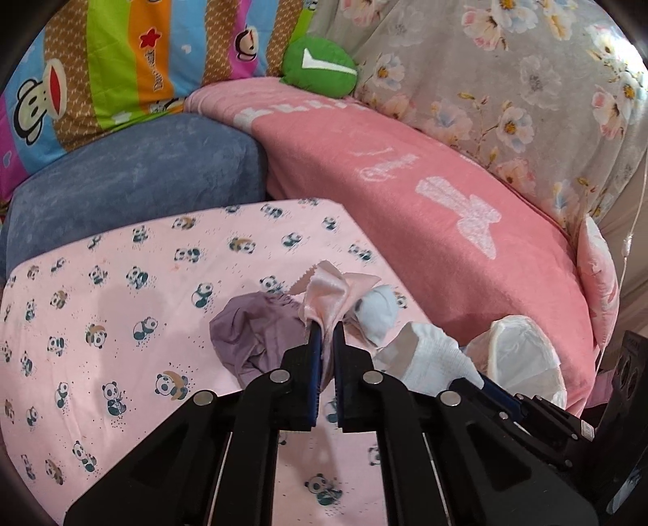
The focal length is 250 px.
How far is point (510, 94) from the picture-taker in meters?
0.546

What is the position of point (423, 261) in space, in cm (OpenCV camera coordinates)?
(16.9, -0.7, 43.1)

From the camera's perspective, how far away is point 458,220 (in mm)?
425

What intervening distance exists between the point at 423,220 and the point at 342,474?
39.0 cm

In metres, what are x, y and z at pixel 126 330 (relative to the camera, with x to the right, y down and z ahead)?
(-0.212, 0.068, 0.190)

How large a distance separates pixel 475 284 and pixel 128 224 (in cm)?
64.5

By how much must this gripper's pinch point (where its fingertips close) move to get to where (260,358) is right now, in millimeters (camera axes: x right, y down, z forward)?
(-56, 40, 55)

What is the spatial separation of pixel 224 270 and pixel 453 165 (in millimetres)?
721

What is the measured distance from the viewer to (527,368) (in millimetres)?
352

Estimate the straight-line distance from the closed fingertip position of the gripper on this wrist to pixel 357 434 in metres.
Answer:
0.145

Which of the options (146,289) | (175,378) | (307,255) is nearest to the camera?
(175,378)

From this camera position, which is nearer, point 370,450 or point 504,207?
point 370,450

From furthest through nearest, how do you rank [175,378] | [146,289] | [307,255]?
[307,255] > [146,289] > [175,378]

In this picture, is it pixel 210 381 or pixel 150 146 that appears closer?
pixel 210 381

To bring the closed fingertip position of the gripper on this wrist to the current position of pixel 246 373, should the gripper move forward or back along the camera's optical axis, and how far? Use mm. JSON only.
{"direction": "forward", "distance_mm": 56}

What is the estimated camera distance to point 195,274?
26.0 centimetres

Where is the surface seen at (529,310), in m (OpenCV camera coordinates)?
(0.365, 0.084, 0.342)

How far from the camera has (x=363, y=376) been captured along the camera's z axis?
7.4 centimetres

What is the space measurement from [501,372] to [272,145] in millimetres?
729

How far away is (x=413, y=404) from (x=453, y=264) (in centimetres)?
39.1

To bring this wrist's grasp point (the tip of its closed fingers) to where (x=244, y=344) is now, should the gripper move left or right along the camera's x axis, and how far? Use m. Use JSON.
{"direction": "left", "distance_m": 0.068}

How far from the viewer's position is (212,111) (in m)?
0.584

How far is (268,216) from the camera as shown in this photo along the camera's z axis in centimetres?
36.0

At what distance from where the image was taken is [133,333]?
0.191m

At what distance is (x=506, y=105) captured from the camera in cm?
58.3

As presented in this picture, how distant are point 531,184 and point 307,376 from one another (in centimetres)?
105.1

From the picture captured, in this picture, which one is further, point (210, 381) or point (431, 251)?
point (431, 251)
